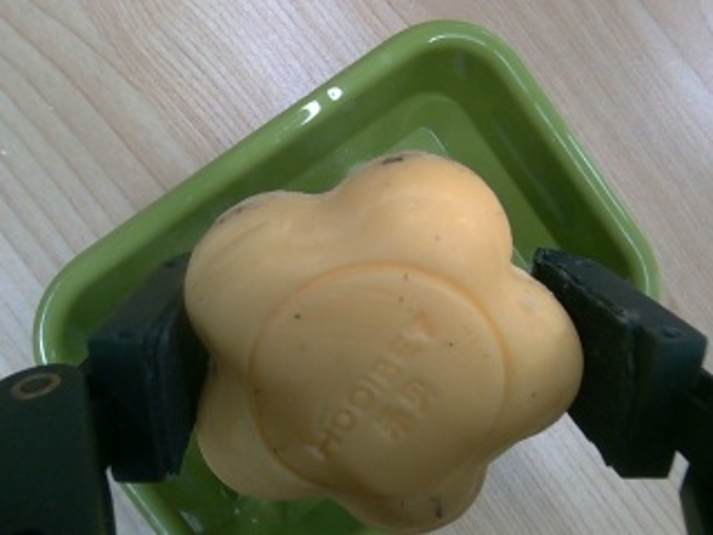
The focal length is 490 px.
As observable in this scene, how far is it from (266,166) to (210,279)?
0.163 ft

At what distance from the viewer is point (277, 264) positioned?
6.3 cm

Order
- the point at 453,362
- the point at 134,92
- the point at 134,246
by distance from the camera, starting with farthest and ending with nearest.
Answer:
1. the point at 134,92
2. the point at 134,246
3. the point at 453,362

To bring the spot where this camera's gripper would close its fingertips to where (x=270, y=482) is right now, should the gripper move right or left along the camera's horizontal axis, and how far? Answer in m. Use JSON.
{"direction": "left", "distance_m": 0.019}

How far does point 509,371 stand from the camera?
0.207 ft

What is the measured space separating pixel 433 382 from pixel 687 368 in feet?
0.12

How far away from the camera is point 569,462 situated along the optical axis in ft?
0.48

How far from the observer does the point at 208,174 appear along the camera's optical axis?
0.11 metres

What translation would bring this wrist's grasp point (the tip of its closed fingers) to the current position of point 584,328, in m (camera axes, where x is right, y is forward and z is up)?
(0.031, -0.033, -0.001)

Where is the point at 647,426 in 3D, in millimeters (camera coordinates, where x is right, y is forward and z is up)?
(42, 71, -23)

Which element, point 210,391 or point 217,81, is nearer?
point 210,391

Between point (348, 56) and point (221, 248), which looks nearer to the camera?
point (221, 248)

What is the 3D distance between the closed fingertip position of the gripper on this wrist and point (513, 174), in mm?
48

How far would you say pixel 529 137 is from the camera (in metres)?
0.11

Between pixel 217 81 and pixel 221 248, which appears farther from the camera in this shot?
pixel 217 81

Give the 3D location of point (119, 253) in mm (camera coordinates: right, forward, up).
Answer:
(-52, 104, 3)

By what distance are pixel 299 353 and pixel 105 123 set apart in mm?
115

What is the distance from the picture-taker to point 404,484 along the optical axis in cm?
6.7

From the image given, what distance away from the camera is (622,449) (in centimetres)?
7.3

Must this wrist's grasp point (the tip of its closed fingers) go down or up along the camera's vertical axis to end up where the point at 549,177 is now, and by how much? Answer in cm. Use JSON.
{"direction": "up", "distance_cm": 3.0}

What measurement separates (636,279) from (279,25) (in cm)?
12.0

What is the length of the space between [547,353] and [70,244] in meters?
0.13

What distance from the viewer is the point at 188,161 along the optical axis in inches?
5.56

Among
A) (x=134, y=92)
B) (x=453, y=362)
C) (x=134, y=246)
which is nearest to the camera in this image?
(x=453, y=362)

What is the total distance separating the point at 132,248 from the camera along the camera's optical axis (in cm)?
10.5

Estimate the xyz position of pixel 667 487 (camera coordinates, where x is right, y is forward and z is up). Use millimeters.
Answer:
(94, 148, -67)
